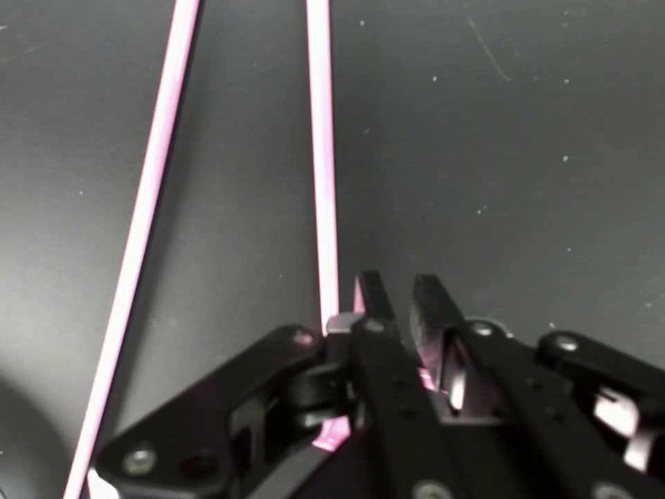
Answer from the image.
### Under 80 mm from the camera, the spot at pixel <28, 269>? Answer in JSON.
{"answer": false}

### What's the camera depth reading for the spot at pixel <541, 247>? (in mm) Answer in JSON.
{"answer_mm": 204}

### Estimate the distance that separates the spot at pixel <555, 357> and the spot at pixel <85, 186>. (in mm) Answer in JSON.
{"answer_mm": 176}

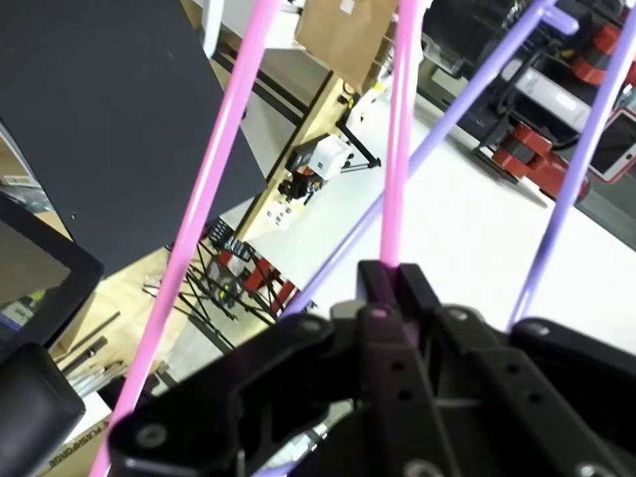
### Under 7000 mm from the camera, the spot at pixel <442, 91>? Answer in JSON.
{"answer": true}

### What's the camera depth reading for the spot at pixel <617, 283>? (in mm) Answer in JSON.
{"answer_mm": 2166}

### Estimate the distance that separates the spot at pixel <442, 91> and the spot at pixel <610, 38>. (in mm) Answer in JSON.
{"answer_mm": 1079}

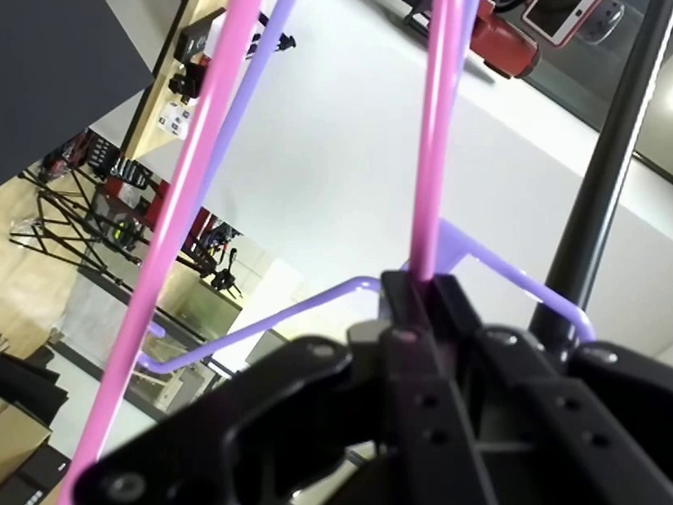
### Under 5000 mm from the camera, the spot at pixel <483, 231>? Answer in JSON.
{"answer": true}

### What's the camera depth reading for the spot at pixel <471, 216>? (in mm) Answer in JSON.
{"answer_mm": 2343}

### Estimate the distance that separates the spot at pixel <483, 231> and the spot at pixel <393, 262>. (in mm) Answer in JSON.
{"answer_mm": 410}

